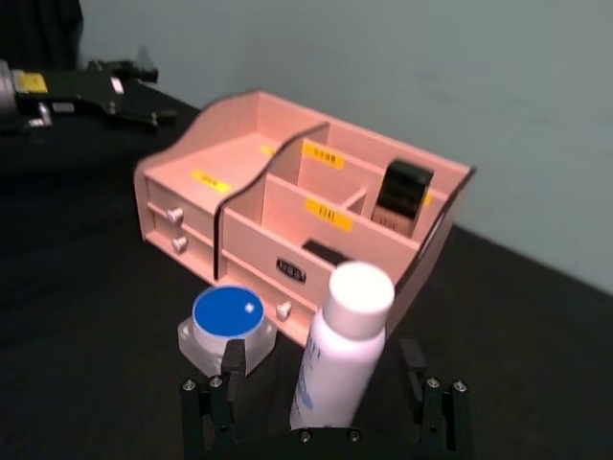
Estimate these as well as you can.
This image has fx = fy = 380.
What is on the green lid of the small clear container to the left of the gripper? The lid of that container is blue, not green.
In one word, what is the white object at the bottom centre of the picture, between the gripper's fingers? Bottle
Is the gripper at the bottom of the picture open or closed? It is open.
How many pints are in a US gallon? Eight pints
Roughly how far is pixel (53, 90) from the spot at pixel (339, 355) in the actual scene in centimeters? 38.1 cm
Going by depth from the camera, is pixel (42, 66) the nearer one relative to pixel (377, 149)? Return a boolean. false
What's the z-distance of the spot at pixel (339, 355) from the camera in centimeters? 20.2 cm
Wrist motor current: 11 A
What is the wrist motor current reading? The wrist motor current is 11 A.
